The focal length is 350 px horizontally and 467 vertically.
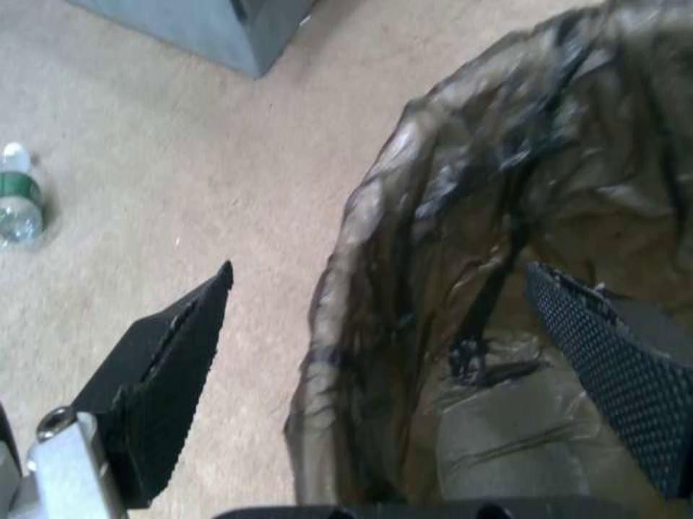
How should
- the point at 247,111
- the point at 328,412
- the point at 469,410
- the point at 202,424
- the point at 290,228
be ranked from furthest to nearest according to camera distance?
1. the point at 247,111
2. the point at 290,228
3. the point at 202,424
4. the point at 469,410
5. the point at 328,412

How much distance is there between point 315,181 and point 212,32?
27.7 centimetres

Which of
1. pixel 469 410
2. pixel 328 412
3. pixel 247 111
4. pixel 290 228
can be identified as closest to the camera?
pixel 328 412

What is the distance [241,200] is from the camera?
532mm

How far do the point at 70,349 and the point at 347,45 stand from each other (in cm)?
54.8

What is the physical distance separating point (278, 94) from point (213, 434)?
1.347 ft

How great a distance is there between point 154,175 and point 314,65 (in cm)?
30.1

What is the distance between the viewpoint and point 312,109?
56.7cm

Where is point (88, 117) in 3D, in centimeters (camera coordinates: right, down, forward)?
(-47.4, -20.5, 64.5)

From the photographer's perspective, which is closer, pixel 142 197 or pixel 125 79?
pixel 142 197

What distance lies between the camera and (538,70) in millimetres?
166

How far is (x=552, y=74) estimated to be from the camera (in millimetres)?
168

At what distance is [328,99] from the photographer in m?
0.568

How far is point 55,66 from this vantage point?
0.696 m

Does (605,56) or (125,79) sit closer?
(605,56)

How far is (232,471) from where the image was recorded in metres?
0.395

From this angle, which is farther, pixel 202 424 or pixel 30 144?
pixel 30 144

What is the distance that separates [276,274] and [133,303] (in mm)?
213

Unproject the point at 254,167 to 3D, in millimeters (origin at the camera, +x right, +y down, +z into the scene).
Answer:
(-140, -114, 550)

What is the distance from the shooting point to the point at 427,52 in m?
0.555

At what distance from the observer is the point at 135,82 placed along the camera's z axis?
0.662 metres

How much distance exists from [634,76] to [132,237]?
1.966 feet

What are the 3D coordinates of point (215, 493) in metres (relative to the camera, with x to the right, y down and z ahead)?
(-0.143, 0.191, 0.389)
